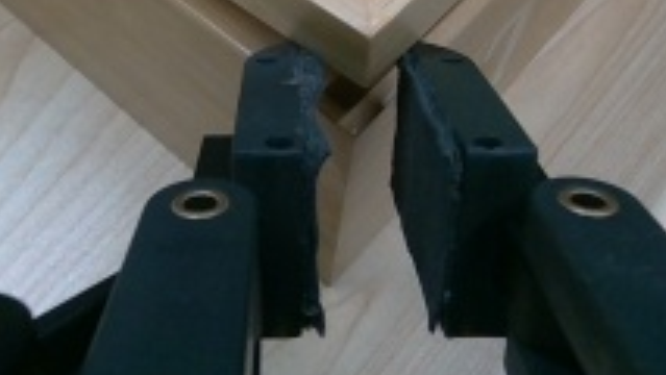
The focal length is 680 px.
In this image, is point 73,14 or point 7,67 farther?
point 7,67

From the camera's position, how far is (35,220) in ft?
0.573

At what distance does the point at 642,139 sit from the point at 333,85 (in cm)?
12.8

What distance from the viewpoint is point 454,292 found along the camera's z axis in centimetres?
8.7

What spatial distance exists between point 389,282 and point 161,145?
0.072 metres

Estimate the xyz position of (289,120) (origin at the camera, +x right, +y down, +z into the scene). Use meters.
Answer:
(-0.005, -0.008, 0.083)

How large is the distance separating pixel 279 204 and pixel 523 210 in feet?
0.092

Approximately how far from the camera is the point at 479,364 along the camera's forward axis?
0.166 meters

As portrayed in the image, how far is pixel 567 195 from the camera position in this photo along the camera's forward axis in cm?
7.8

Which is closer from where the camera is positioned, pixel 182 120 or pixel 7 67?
pixel 182 120

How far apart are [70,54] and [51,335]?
0.141 m

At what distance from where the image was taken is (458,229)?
83 mm

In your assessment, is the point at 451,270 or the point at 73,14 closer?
the point at 451,270

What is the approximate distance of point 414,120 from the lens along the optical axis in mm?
93

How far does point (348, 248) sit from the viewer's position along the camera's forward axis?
6.17 inches

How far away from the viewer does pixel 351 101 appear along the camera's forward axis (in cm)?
10.0

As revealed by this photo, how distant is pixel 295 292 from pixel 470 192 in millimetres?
24

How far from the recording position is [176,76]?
5.55 inches

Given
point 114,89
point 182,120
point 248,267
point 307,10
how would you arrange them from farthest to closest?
point 114,89 > point 182,120 > point 307,10 > point 248,267

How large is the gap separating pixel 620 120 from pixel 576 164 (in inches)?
0.85

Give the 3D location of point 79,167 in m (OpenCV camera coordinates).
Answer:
(-0.069, -0.006, 0.182)

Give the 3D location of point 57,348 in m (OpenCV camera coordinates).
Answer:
(-0.027, 0.016, 0.067)

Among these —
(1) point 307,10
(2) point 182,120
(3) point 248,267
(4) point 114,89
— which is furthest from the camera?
(4) point 114,89
